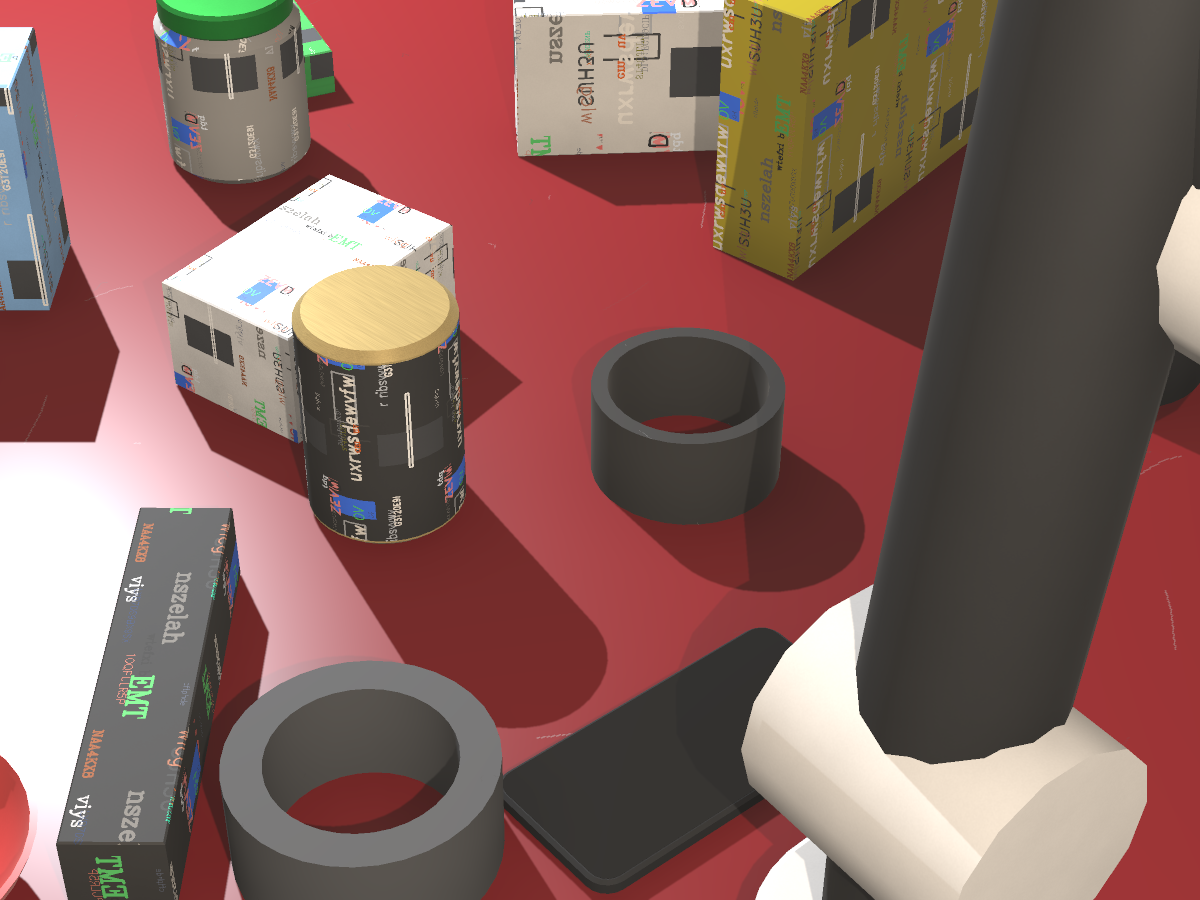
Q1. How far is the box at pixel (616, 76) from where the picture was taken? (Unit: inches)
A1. 49.8

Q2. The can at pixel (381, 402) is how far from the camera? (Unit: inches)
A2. 38.2

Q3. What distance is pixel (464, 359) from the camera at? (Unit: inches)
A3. 44.8

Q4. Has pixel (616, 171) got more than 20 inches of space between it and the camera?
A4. yes

